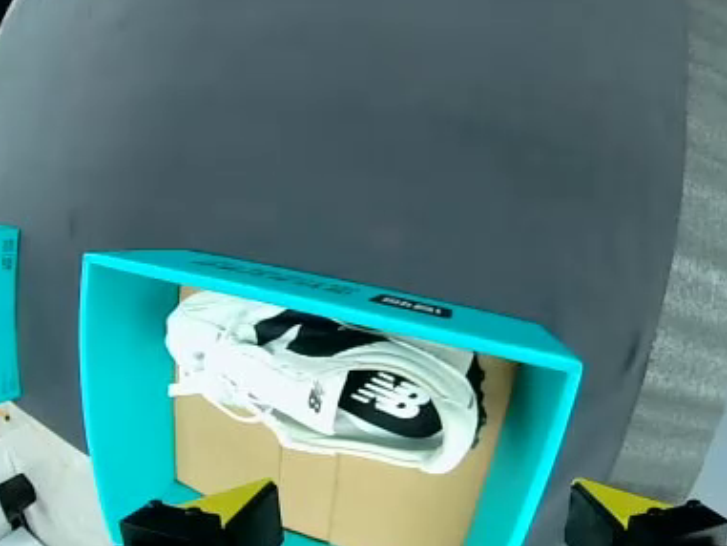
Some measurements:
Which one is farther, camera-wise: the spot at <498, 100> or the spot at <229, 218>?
spot at <229, 218>

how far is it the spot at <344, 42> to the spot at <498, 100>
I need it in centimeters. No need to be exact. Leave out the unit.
17

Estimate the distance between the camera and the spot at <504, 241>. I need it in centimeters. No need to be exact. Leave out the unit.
33

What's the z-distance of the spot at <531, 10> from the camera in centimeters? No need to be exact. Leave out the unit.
32

